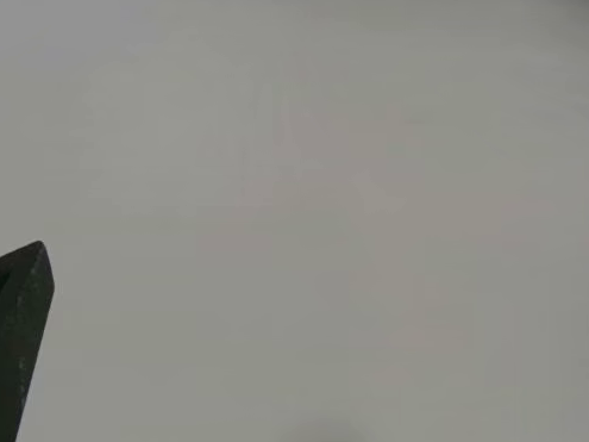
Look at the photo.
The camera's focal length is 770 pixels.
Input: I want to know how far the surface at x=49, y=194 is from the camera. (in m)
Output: Approx. 0.281 meters
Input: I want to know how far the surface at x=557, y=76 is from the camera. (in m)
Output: Approx. 0.340 meters
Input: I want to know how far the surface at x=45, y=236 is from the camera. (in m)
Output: Approx. 0.263 meters
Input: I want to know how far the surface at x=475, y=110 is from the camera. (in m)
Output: Approx. 0.321 meters
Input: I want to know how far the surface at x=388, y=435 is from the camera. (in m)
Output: Approx. 0.201 meters
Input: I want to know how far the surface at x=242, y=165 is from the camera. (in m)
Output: Approx. 0.294 meters
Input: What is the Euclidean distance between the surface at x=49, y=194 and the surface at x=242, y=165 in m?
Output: Approx. 0.072 meters
